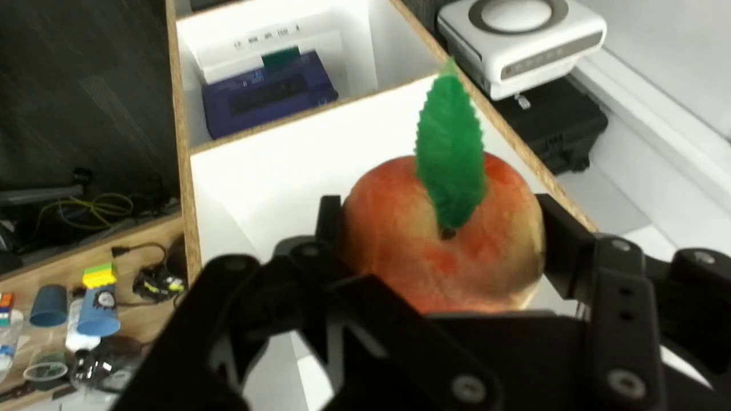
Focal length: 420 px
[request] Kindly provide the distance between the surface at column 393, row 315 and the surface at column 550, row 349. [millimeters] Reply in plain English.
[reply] Taking depth into account, the surface at column 393, row 315 and the surface at column 550, row 349 are 32 millimeters apart.
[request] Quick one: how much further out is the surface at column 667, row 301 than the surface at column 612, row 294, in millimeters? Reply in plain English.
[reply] Compared with the surface at column 612, row 294, the surface at column 667, row 301 is farther from the lens by 22 millimeters.
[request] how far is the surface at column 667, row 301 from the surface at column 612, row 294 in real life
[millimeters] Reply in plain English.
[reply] The surface at column 612, row 294 and the surface at column 667, row 301 sit about 36 millimeters from each other.
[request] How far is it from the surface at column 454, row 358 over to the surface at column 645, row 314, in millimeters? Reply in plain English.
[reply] The Euclidean distance from the surface at column 454, row 358 to the surface at column 645, row 314 measures 43 millimeters.
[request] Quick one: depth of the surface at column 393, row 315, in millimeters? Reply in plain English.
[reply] The estimated depth of the surface at column 393, row 315 from the camera is 84 millimeters.
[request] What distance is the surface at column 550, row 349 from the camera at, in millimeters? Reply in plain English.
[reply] The surface at column 550, row 349 appears at a camera distance of 84 millimeters.
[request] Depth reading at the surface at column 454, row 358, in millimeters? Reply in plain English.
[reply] Relative to the camera, the surface at column 454, row 358 sits at a depth of 72 millimeters.
